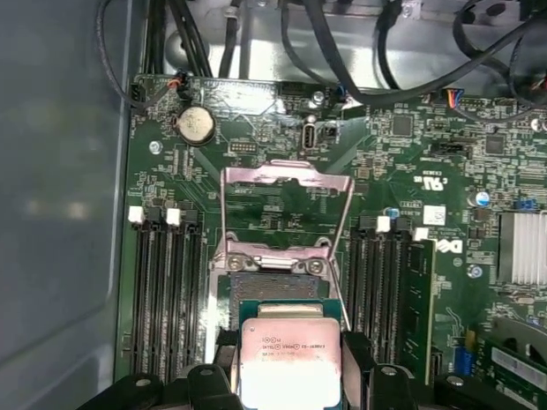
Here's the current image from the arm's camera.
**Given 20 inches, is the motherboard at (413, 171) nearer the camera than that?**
yes

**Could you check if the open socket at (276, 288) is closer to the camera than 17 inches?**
yes

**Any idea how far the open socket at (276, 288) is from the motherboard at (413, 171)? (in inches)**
4.3 inches

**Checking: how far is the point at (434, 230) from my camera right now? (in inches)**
8.4 inches

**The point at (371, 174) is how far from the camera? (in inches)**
8.4 inches

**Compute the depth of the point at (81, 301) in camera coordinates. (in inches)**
6.6 inches

